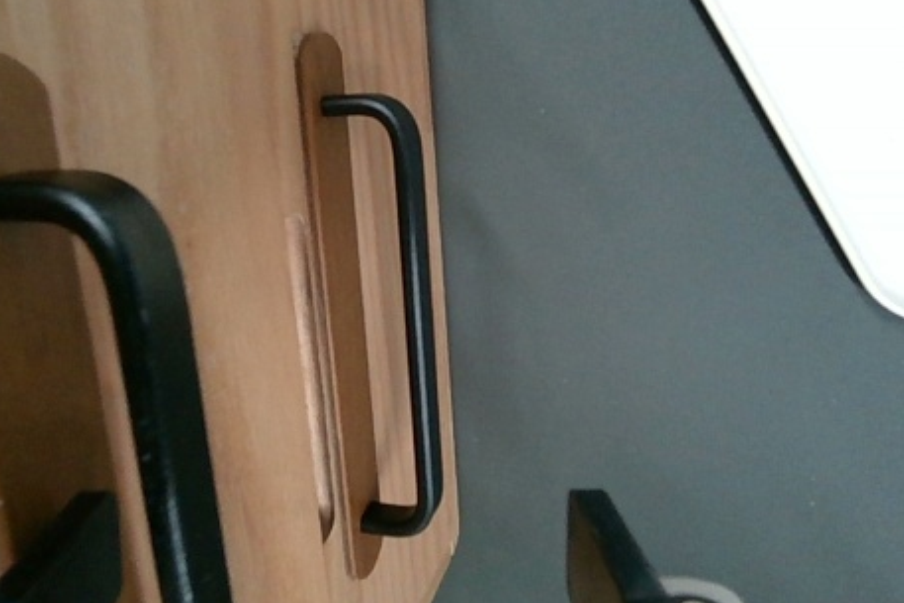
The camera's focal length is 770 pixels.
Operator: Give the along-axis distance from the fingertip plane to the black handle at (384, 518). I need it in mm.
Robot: 135
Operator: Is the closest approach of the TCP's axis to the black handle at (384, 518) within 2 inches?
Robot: Nope
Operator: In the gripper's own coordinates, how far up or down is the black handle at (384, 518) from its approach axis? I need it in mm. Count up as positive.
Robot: -72
